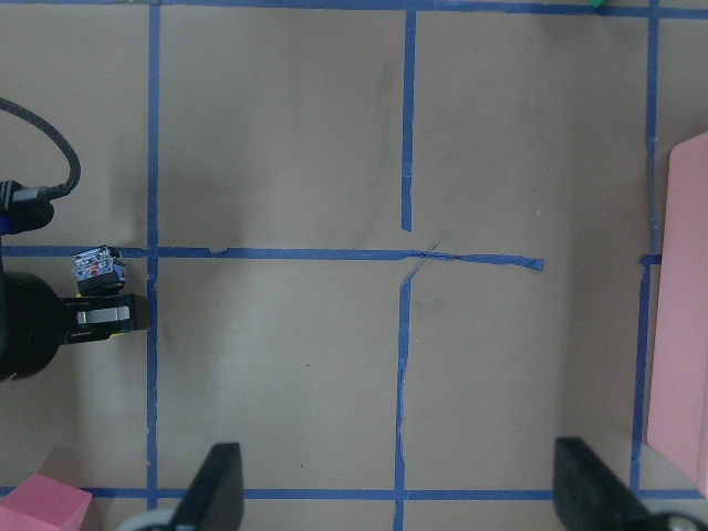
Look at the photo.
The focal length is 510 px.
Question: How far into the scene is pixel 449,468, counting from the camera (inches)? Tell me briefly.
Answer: Approximately 19.7 inches.

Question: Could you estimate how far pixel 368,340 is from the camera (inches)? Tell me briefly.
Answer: It's roughly 19.4 inches from the lens.

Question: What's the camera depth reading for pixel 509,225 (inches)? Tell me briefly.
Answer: Somewhere near 19.3 inches.

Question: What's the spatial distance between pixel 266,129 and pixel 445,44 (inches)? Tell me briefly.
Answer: roughly 7.3 inches

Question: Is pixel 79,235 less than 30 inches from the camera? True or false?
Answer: true

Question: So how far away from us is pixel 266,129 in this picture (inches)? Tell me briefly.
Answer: Maybe 18.9 inches.

